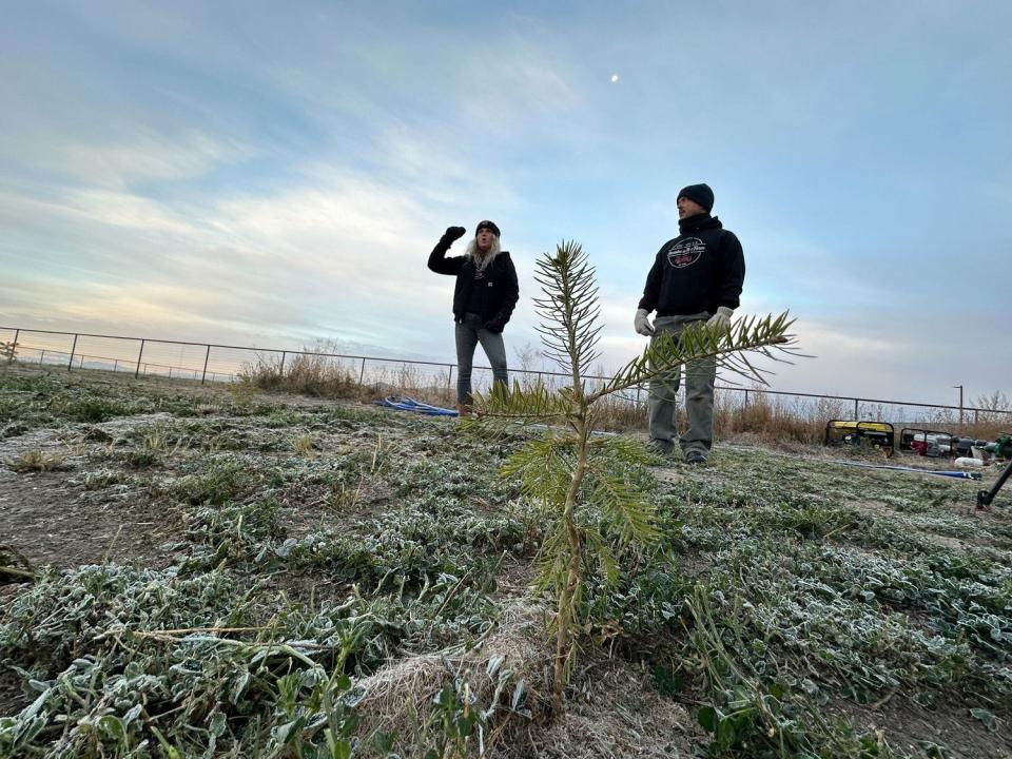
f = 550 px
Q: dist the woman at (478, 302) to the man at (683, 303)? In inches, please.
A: 65.4 inches.
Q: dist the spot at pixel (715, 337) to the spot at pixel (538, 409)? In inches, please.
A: 16.3 inches.
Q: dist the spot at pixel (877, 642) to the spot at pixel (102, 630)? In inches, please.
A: 82.4 inches.
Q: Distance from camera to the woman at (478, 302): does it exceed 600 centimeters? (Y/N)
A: N.
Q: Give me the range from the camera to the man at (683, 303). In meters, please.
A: 3.595 meters.
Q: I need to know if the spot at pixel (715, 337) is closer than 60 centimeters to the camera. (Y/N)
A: N.
